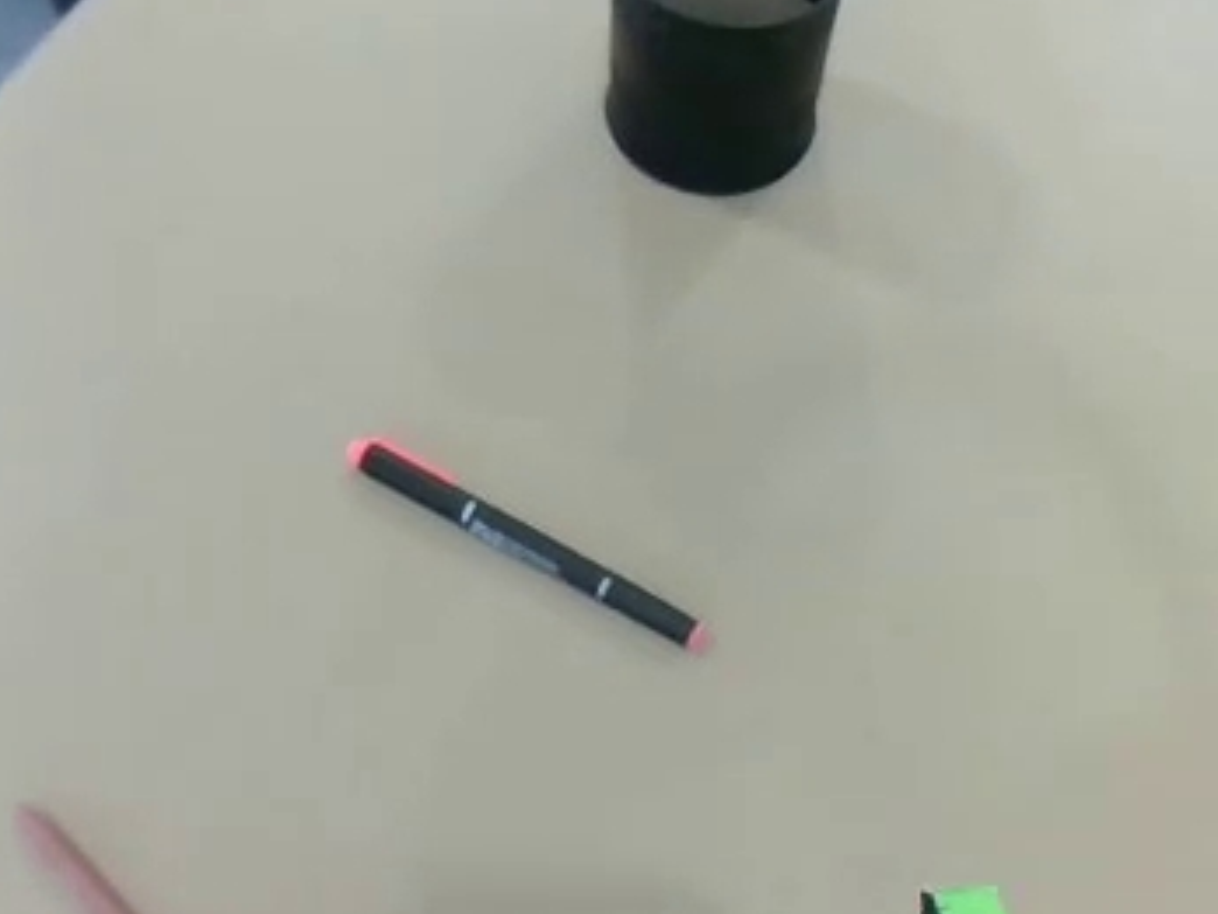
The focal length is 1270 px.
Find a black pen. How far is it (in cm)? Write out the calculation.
Position in the image: (390, 467)
Opposite edges: (354, 445), (708, 645)
Span in pixels = √((708 − 354)² + (645 − 445)²) = 407 px
Real span ≈ 13.8 cm
Depth = focal length × real span ÷ span in pixels = 1270 × 13.8 ÷ 407 = 43.1 cm
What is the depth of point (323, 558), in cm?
43.1
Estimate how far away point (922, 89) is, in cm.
47.2
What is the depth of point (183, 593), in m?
0.430
